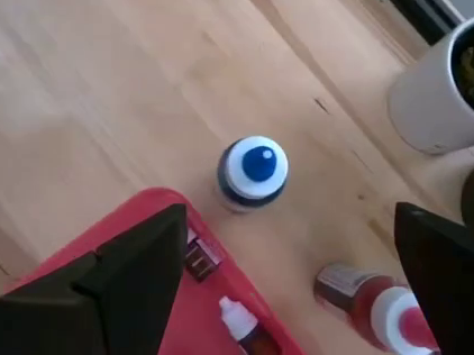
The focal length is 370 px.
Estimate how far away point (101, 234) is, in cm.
17.4
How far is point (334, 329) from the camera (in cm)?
24.3
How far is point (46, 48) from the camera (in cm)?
25.0
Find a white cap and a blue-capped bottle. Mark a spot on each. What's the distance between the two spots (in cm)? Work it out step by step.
White cap: pixel (238, 318), depth ≈ 22.1 cm
Blue-capped bottle: pixel (253, 160), depth ≈ 15.3 cm
Offset in the image plane ≈ 9.8 cm
Depth offset = 22.1 - 15.3 = 6.8 cm
Straight-line distance = √(offset in the image plane² + depth offset²) = √(9.8² + 6.8²) = 11.9 cm
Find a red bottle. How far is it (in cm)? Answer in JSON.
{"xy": [375, 300], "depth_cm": 17.0}
